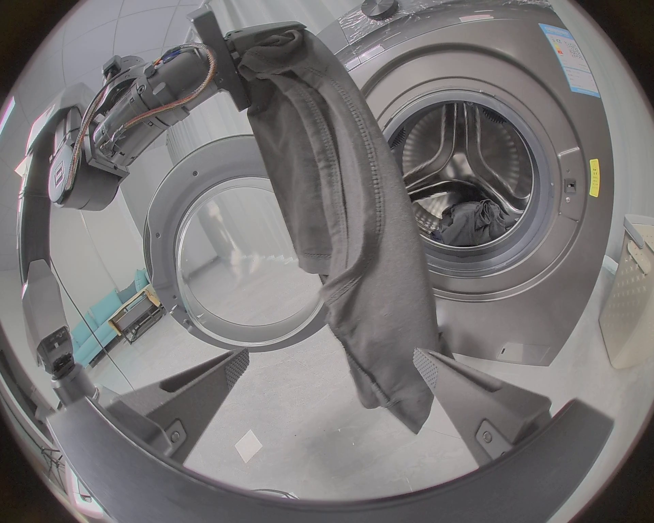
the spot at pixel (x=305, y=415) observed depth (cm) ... 42.9
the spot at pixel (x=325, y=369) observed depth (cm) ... 56.0
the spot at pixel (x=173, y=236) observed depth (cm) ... 25.1
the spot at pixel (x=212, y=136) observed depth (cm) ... 136.4
